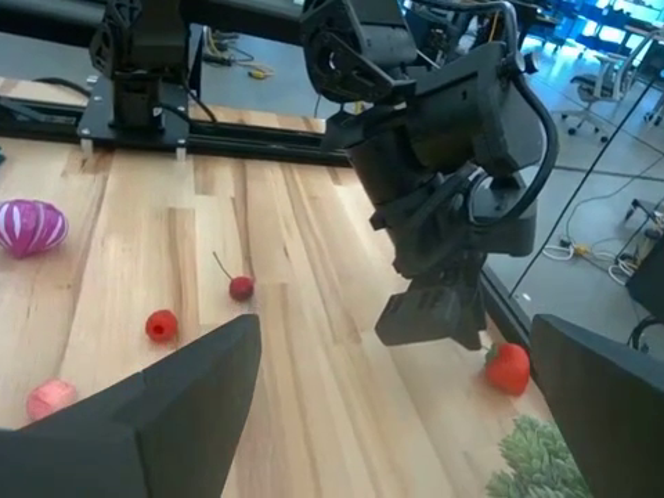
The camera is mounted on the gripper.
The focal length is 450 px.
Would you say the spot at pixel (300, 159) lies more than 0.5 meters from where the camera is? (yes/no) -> Yes
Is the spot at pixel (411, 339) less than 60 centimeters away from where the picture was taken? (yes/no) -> Yes
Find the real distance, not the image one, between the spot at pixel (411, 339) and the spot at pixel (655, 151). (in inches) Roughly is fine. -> Close to 187 inches.
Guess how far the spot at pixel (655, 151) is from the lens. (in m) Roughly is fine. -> 3.92 meters.
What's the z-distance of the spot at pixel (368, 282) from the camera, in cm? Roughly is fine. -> It's 47 centimeters away.
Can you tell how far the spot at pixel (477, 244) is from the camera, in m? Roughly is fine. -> The spot at pixel (477, 244) sits about 0.32 meters away.
